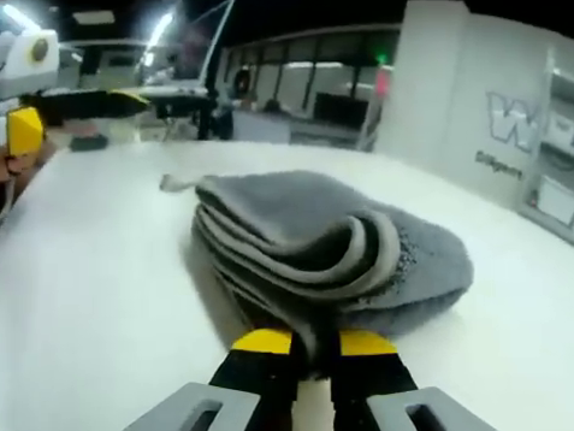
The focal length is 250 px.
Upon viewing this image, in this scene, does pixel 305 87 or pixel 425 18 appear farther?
pixel 305 87

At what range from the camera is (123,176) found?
1.138 ft

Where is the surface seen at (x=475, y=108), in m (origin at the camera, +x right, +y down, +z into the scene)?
(1.863, -1.058, 1.859)

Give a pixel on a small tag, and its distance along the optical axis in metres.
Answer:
(169,183), 0.342 metres

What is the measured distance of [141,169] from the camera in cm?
38.9

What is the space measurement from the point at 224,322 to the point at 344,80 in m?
4.12

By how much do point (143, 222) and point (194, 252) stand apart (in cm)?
8.0

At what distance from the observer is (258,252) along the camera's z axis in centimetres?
12.5

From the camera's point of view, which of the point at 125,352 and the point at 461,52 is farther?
the point at 461,52

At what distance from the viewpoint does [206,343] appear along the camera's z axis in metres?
0.14

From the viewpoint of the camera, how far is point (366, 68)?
3208mm

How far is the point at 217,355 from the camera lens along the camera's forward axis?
0.13 meters

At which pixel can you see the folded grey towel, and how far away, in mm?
(327, 247), 100 mm

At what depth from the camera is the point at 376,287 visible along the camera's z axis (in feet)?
0.30

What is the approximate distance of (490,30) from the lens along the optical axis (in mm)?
1471

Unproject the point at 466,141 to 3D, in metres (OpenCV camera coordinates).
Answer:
(1.778, -0.734, 2.010)

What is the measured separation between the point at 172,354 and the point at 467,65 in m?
3.04

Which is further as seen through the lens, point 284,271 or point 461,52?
point 461,52

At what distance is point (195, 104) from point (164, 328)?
0.57 meters

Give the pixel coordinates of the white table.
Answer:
(87, 307)
